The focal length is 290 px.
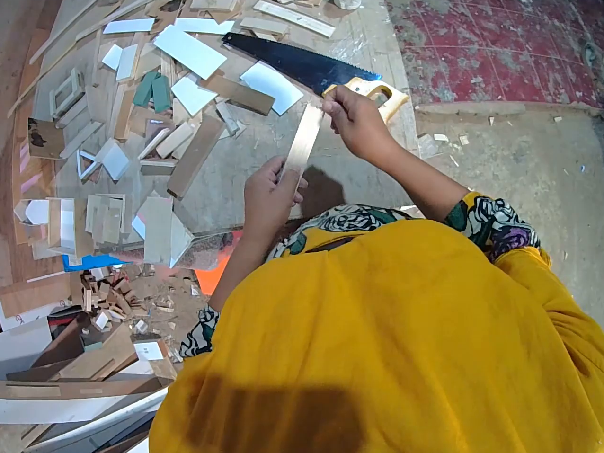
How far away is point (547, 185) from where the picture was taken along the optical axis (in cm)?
118.5

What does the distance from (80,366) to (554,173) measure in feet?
8.874

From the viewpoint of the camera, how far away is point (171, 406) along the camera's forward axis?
20.7 centimetres

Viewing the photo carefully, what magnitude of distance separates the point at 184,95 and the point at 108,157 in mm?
247

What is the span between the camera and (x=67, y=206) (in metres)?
0.622

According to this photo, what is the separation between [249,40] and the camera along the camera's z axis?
1.842 ft

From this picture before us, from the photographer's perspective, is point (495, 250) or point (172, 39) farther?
point (172, 39)

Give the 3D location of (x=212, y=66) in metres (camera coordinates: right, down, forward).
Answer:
(-0.188, -0.338, 0.524)

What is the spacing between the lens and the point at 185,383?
226 millimetres

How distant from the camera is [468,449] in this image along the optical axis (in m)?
0.106

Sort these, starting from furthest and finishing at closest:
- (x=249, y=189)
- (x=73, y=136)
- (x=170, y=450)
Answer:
(x=73, y=136)
(x=249, y=189)
(x=170, y=450)

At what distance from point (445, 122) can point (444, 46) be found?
38.7cm

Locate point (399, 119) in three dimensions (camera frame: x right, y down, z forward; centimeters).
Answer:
(19.6, -22.0, 54.3)

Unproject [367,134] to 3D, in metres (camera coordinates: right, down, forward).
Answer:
(0.080, -0.114, 0.340)

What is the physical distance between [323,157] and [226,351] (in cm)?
42.1

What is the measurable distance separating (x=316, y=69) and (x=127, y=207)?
1.686ft

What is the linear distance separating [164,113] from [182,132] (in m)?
0.082

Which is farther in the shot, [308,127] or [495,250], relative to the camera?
[308,127]

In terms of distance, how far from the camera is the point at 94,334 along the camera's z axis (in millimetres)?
1185

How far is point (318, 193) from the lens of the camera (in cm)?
56.5

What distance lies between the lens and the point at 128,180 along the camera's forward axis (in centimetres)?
59.6

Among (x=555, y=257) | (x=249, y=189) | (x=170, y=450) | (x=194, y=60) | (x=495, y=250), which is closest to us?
(x=170, y=450)

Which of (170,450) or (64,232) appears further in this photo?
(64,232)
